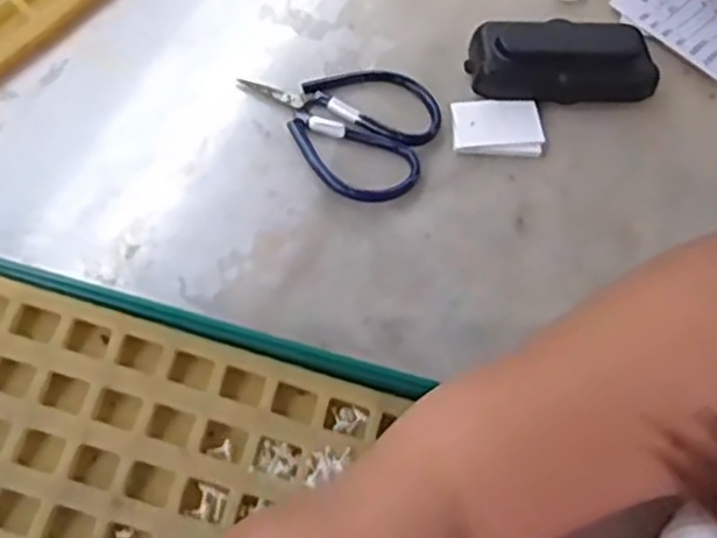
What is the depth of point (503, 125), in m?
0.466
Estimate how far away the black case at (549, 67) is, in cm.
48.2
